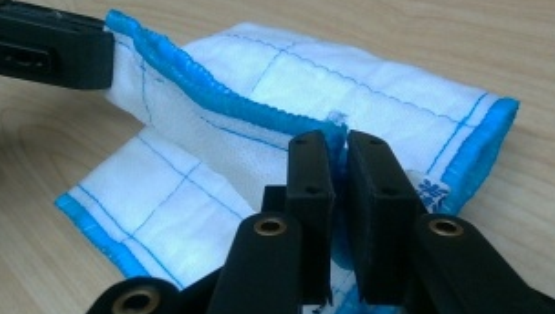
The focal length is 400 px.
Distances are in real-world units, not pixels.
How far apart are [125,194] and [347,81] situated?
0.109m

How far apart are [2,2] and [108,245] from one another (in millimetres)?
103

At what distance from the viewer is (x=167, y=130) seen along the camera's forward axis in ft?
0.537

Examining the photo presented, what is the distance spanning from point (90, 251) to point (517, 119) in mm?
191

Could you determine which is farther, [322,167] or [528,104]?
[528,104]

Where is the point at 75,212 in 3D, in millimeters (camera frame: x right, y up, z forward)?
(-90, -25, 181)

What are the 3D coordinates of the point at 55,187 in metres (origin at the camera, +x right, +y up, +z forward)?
(-0.110, -0.015, 0.202)

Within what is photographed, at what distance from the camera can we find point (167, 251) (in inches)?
6.26

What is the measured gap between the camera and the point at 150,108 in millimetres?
162

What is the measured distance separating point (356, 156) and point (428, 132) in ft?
0.162

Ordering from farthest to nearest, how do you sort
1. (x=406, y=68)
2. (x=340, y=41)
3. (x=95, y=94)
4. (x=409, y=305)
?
(x=95, y=94)
(x=340, y=41)
(x=406, y=68)
(x=409, y=305)

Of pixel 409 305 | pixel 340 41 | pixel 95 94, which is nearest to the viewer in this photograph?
pixel 409 305

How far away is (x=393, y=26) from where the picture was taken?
0.717 feet

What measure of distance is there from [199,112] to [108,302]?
0.090 m

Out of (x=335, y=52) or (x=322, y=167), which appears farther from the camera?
(x=335, y=52)

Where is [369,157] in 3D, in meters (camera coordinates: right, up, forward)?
(0.021, 0.000, 0.089)

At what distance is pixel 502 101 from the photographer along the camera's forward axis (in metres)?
0.132

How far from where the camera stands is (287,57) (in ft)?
0.567

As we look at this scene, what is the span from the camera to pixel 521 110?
166 millimetres

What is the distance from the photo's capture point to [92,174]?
0.631 feet

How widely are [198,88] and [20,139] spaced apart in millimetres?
160

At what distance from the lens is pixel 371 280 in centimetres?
7.5
